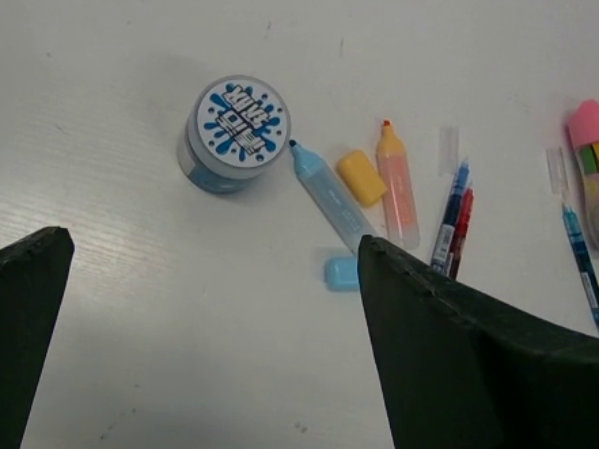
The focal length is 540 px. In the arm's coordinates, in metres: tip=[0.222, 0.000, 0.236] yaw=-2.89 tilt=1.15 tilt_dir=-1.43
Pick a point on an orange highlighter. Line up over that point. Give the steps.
Orange highlighter: at (400, 209)
Going straight down, the gripper lands at: (143, 290)
Gap right in the picture ≈ 0.191 m
Gap up in the picture ≈ 0.064 m
Picture right, in the arm's axes = (cos(yaw), sin(yaw)) = (cos(-2.89), sin(-2.89)) = (-0.969, -0.249)
Picture up, in the arm's axes = (-sin(yaw), cos(yaw)) = (0.249, -0.969)
Move = gap right · picture right + gap up · picture up = 0.191 · (-0.969, -0.249) + 0.064 · (0.249, -0.969) = (-0.169, -0.110) m
Goal = tip + move = (0.222, 0.000) + (-0.169, -0.110) = (0.053, -0.110) m
Length of the move = √((-0.169)² + (-0.110)²) = 0.202 m
Lined up before the move (within 0.02 m)? 0.202 ≥ 0.02, so no
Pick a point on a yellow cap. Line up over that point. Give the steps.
Yellow cap: at (360, 175)
Going straight down, the gripper lands at: (143, 290)
Gap right in the picture ≈ 0.158 m
Gap up in the picture ≈ 0.087 m
Picture right, in the arm's axes = (cos(yaw), sin(yaw)) = (cos(-2.89), sin(-2.89)) = (-0.969, -0.249)
Picture up, in the arm's axes = (-sin(yaw), cos(yaw)) = (0.249, -0.969)
Move = gap right · picture right + gap up · picture up = 0.158 · (-0.969, -0.249) + 0.087 · (0.249, -0.969) = (-0.131, -0.124) m
Goal = tip + move = (0.222, 0.000) + (-0.131, -0.124) = (0.091, -0.124) m
Length of the move = √((-0.131)² + (-0.124)²) = 0.180 m
Lined up before the move (within 0.02 m)? 0.180 ≥ 0.02, so no
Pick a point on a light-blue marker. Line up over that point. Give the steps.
Light-blue marker: at (323, 186)
Going straight down, the gripper lands at: (143, 290)
Gap right in the picture ≈ 0.129 m
Gap up in the picture ≈ 0.078 m
Picture right, in the arm's axes = (cos(yaw), sin(yaw)) = (cos(-2.89), sin(-2.89)) = (-0.969, -0.249)
Picture up, in the arm's axes = (-sin(yaw), cos(yaw)) = (0.249, -0.969)
Move = gap right · picture right + gap up · picture up = 0.129 · (-0.969, -0.249) + 0.078 · (0.249, -0.969) = (-0.106, -0.108) m
Goal = tip + move = (0.222, 0.000) + (-0.106, -0.108) = (0.116, -0.108) m
Length of the move = √((-0.106)² + (-0.108)²) = 0.151 m
Lined up before the move (within 0.02 m)? 0.151 ≥ 0.02, so no
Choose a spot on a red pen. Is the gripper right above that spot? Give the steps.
Red pen: at (457, 246)
Going straight down, the gripper lands at: (143, 290)
Gap right in the picture ≈ 0.245 m
Gap up in the picture ≈ 0.039 m
Picture right, in the arm's axes = (cos(yaw), sin(yaw)) = (cos(-2.89), sin(-2.89)) = (-0.969, -0.249)
Picture up, in the arm's axes = (-sin(yaw), cos(yaw)) = (0.249, -0.969)
Move = gap right · picture right + gap up · picture up = 0.245 · (-0.969, -0.249) + 0.039 · (0.249, -0.969) = (-0.228, -0.099) m
Goal = tip + move = (0.222, 0.000) + (-0.228, -0.099) = (-0.006, -0.099) m
Length of the move = √((-0.228)² + (-0.099)²) = 0.249 m
Lined up (within 0.02 m)? 0.249 ≥ 0.02, so no
